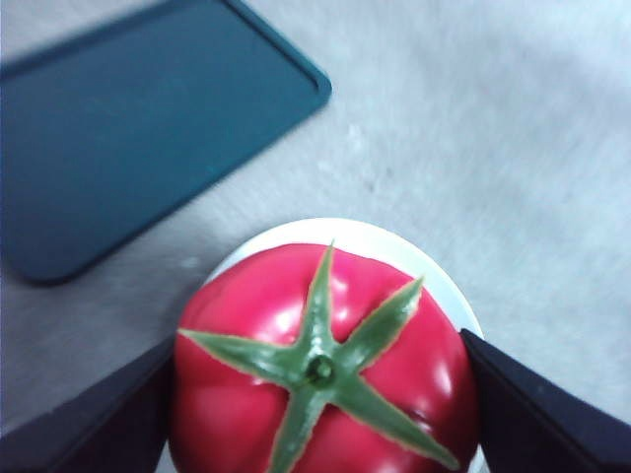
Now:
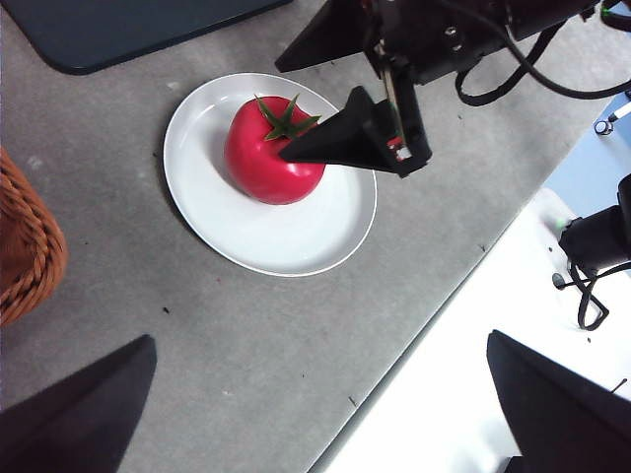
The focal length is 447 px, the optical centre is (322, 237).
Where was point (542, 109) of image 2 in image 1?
out of view
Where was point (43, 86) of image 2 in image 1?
[17, 313]
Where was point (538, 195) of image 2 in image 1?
out of view
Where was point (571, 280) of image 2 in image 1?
out of view
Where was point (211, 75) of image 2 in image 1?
[235, 233]
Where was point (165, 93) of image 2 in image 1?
[177, 276]
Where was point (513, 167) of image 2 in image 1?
out of view
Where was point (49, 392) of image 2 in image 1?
on the gripper
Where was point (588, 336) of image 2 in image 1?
out of view
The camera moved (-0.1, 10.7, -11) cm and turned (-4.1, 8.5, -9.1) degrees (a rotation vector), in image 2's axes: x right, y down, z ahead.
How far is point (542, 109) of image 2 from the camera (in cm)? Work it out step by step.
Same point in image 1: out of view, so can't triangulate
Depth ≈ 61.0 cm
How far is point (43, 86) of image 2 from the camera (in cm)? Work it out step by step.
Same point in image 1: (17, 313)
Lens distortion: small
Without the rotation = (17, 313) rotated by (4.1, -8.5, 9.1) degrees = (-96, 227)
Shift in y = 227 - 86 = 141 px
Pixels from centre = 227 - 237 = -10 px
Depth = (focal length × move down - pixels from centre × move ahead) / shift = (447 × 10.7 - (-10) × (-11)) / 141 = (4782.9 - 110) / 141 = 4672.9 / 141 = 33.1 cm
